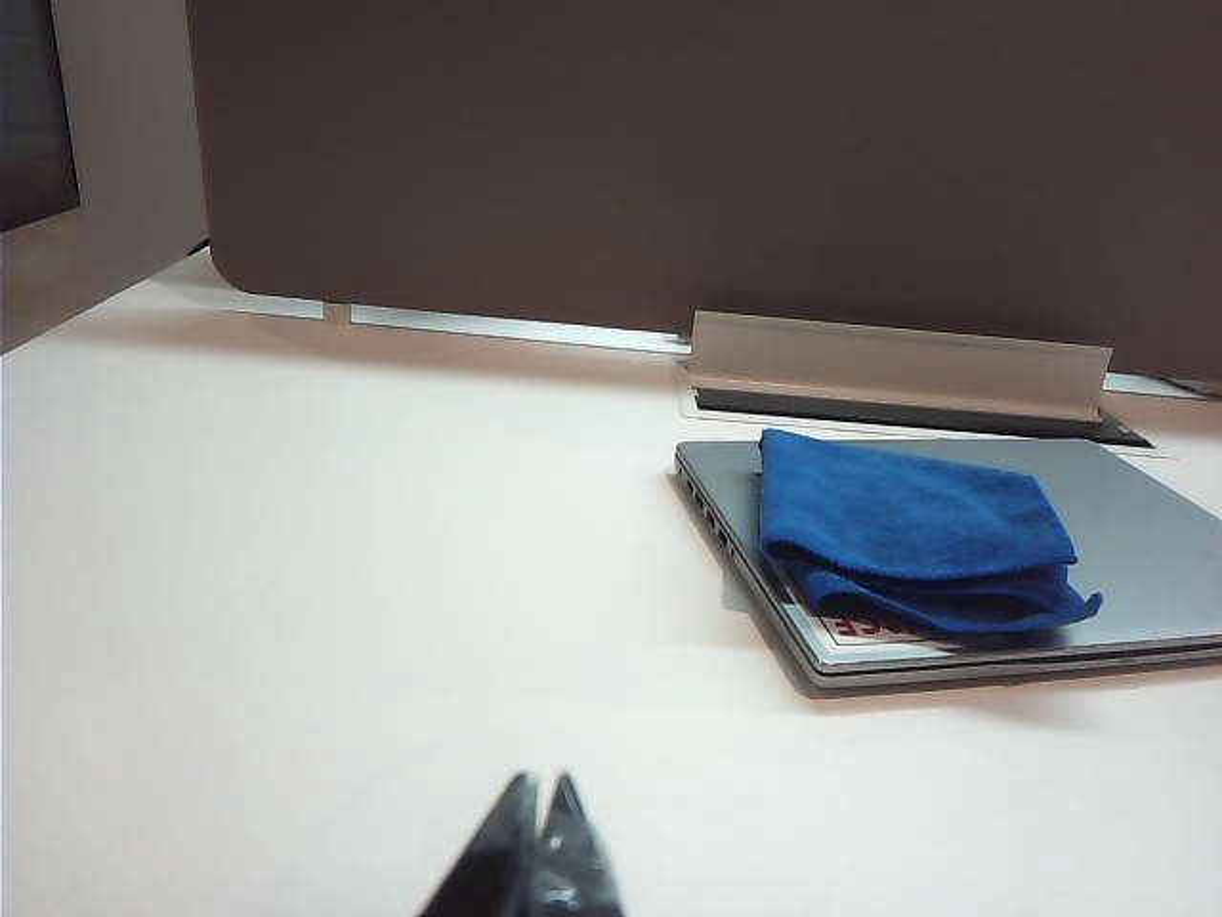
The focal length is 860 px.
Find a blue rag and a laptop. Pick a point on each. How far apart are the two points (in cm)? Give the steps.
Blue rag: pixel (936, 543), depth ≈ 43.1 cm
Laptop: pixel (1148, 545), depth ≈ 50.8 cm
Gap across the image ≈ 15.1 cm
Depth gap = 50.8 − 43.1 = 7.7 cm
Straight-line distance = √(gap across the image² + depth gap²) = √(15.1² + 7.7²) = 16.9 cm
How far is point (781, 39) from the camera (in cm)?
68.9
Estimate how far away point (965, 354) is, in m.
0.781
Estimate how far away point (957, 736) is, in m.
0.366
